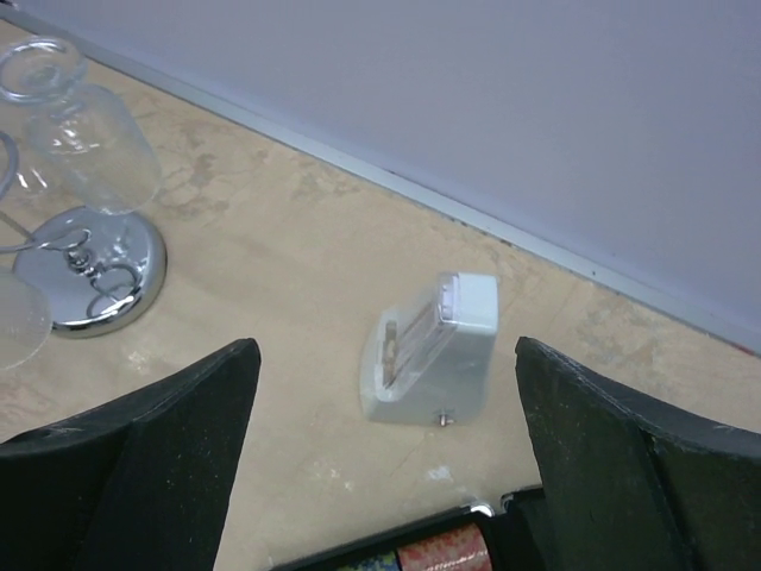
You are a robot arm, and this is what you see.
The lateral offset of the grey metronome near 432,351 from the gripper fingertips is twenty-eight millimetres right.
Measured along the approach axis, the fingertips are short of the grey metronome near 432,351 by eighty millimetres.
